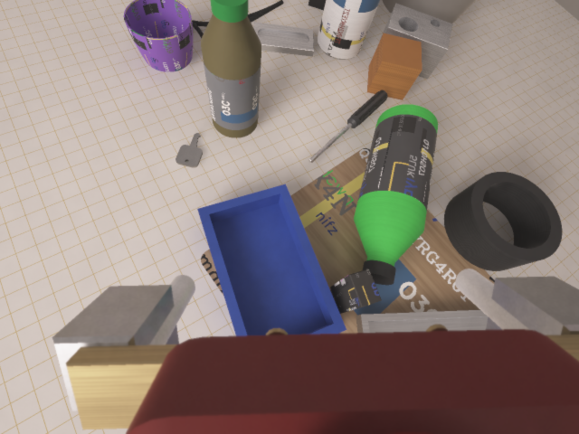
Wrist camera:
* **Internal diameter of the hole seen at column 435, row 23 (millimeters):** 15
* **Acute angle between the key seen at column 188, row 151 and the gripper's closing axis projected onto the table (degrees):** 77
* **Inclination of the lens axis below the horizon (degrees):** 67
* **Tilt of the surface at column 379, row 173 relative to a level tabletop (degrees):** 49
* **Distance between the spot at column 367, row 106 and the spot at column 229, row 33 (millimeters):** 206
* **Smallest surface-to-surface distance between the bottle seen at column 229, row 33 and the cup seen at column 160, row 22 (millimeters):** 68
